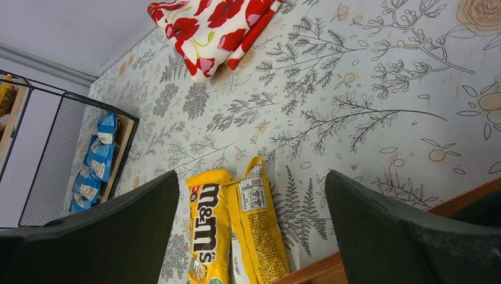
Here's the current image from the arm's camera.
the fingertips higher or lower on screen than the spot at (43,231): higher
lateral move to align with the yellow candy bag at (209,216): left: 4 cm
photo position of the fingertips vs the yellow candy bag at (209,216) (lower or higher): higher
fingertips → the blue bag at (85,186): 44 cm
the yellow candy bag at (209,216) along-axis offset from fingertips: 3 cm
